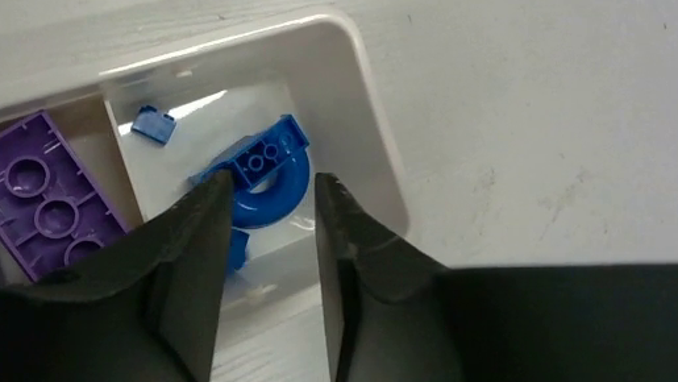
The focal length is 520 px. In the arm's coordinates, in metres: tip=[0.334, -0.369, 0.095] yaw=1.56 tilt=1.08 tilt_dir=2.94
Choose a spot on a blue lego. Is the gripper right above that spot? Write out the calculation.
Blue lego: pixel (153, 123)
Going straight down, the gripper lands at: (235, 191)
Error right in the picture ≈ -0.032 m
Error up in the picture ≈ 0.028 m
Picture right, in the arm's axes = (cos(yaw), sin(yaw)) = (cos(1.56), sin(1.56)) = (0.011, 1.000)
Picture up, in the arm's axes = (-sin(yaw), cos(yaw)) = (-1.000, 0.011)
Move = error right * picture right + error up * picture up = -0.032 * (0.011, 1.000) + 0.028 * (-1.000, 0.011) = (-0.028, -0.032) m
Goal = tip + move = (0.334, -0.369) + (-0.028, -0.032) = (0.306, -0.401) m
Length of the move = sqrt((-0.028)^2 + (-0.032)^2) = 0.043 m
Lined up (within 0.02 m)? 0.043 >= 0.02, so no
